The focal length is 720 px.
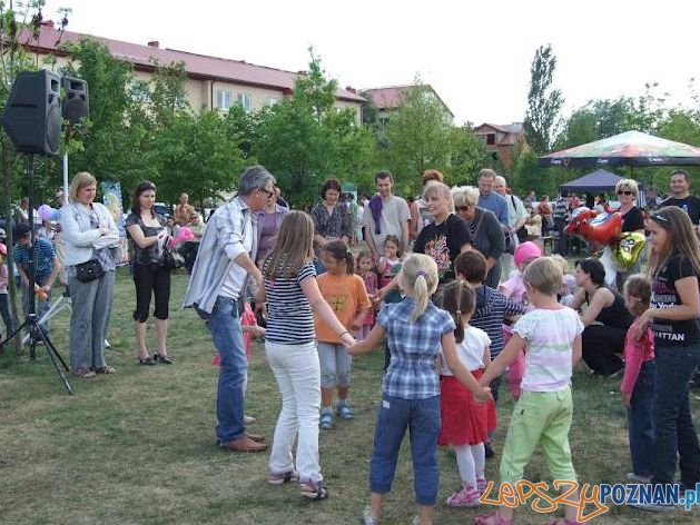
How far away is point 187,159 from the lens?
82.0 feet

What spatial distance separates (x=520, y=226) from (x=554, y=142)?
64.7 meters

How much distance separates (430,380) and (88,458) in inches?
105

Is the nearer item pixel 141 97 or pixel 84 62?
pixel 84 62

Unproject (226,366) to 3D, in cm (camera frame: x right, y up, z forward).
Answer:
(-85, -72, 497)

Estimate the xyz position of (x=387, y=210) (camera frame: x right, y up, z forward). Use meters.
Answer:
(0.44, 0.60, 8.29)

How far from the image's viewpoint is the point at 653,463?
4.14 metres

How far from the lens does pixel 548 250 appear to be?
22.4m

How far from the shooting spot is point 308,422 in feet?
13.9

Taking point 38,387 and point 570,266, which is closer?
point 38,387

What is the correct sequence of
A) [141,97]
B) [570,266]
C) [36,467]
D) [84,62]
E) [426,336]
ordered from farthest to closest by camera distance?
1. [141,97]
2. [84,62]
3. [570,266]
4. [36,467]
5. [426,336]

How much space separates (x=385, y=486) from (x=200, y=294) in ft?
6.20

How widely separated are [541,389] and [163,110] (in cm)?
3629

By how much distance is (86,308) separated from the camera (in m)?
7.16

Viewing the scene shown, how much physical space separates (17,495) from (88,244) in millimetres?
3110

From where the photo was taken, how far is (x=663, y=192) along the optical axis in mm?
38705

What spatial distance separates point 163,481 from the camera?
4.55 meters

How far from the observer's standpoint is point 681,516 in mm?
3975

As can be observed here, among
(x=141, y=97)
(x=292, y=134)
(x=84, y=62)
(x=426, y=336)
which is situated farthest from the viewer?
(x=141, y=97)

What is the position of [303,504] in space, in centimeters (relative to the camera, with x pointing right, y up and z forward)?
(-27, -140, 416)

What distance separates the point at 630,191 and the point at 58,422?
6156 mm

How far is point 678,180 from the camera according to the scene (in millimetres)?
7935
